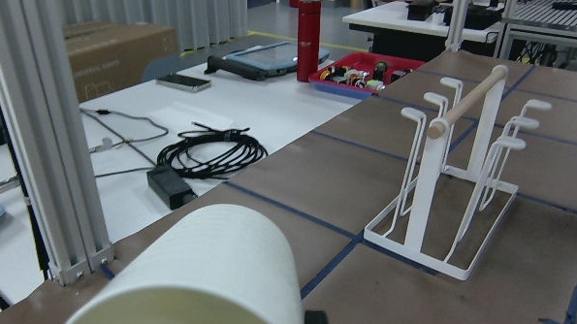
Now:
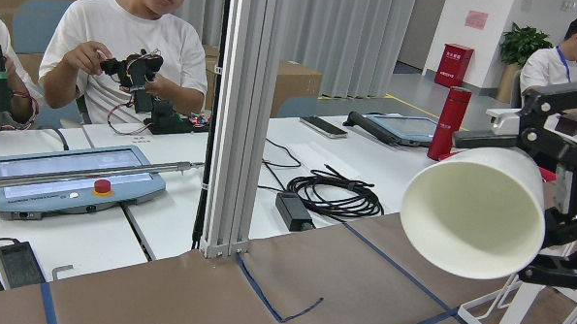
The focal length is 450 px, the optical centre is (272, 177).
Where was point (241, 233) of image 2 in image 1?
[99, 239]
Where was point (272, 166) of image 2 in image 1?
[135, 143]
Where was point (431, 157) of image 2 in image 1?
[301, 80]
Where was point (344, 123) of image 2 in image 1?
[206, 71]
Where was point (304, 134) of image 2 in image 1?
[164, 96]
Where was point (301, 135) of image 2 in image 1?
[161, 98]
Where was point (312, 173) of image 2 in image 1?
[181, 136]
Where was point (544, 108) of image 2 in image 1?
moved
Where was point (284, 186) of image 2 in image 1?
[154, 162]
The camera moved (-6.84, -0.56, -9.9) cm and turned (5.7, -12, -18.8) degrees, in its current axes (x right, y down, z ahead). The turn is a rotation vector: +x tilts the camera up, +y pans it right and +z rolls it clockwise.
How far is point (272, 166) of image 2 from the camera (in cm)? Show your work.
In image 1: (135, 143)
Lens distortion: small
With the camera's turn undone = (135, 143) rotated by (-5.7, 12, 18.8) degrees = (242, 162)
Disparity in x = 242 - 272 = -30 px
Pixels from centre = 242 - 272 = -30 px
Depth = (focal length * move right - pixels from centre * move ahead) / disparity = (450 * (-6.84) - (-30) * (-9.9)) / (-30) = (-3078 - 297) / (-30) = -3375 / (-30) = 112.5 cm
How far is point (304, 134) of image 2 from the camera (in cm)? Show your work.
In image 1: (164, 96)
Lens distortion: small
With the camera's turn undone = (164, 96) rotated by (-5.7, 12, 18.8) degrees = (283, 128)
Disparity in x = 283 - 304 = -21 px
Pixels from centre = 283 - 272 = 11 px
Depth = (focal length * move right - pixels from centre * move ahead) / disparity = (450 * (-6.84) - 11 * (-9.9)) / (-21) = (-3078 - (-108.9)) / (-21) = -2969.1 / (-21) = 141.4 cm
